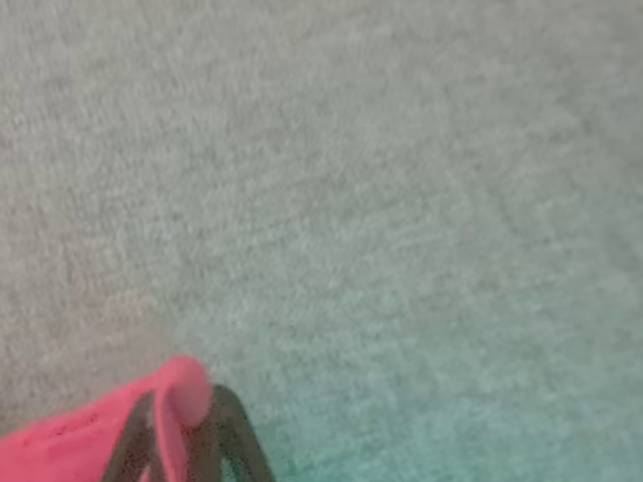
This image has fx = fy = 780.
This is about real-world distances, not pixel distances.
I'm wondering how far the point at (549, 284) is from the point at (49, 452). around 0.076 m
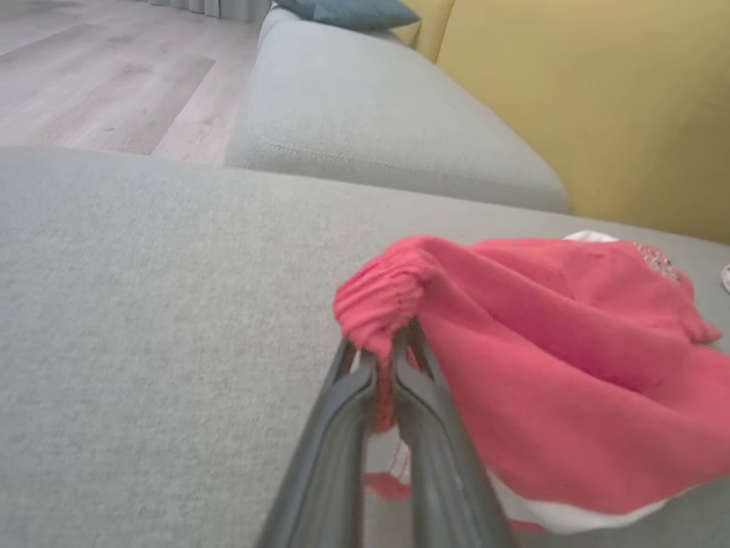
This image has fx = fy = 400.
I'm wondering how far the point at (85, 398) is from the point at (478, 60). around 1.253 m
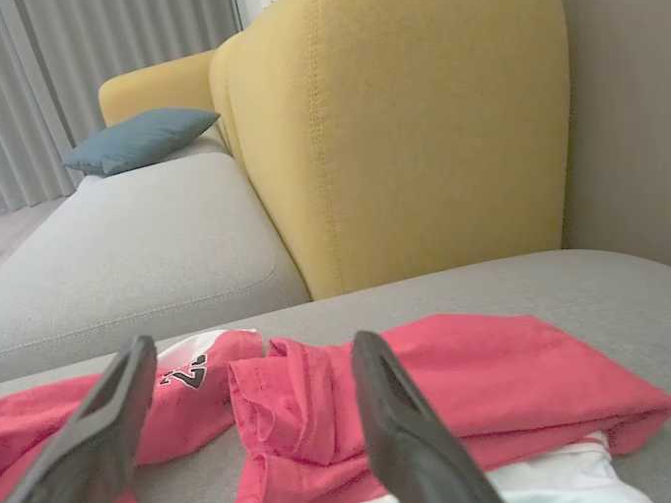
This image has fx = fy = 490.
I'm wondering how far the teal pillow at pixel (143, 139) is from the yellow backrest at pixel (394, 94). around 1.319 m
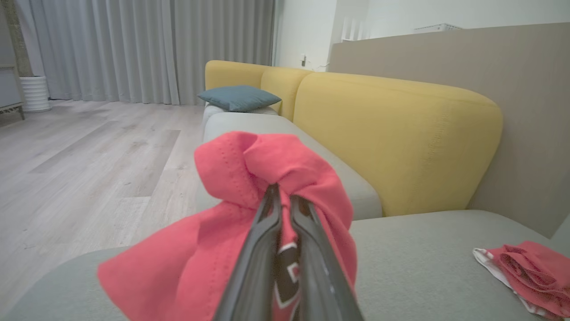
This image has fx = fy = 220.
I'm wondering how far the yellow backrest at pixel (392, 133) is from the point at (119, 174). around 1.440 m
